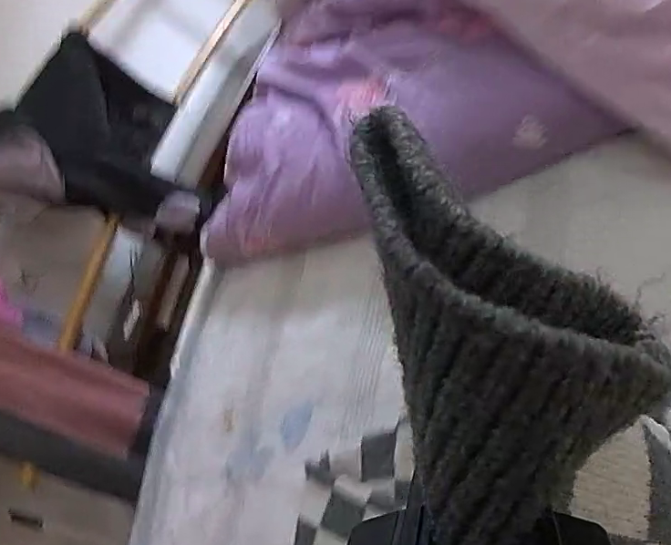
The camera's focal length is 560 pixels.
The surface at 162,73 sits 2.3 metres from the camera.
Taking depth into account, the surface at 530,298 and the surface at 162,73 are 2.5 metres apart.
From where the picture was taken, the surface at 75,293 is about 1.8 metres away.
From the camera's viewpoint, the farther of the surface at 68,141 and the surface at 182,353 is the surface at 68,141.
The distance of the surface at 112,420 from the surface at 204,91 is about 1.5 metres.
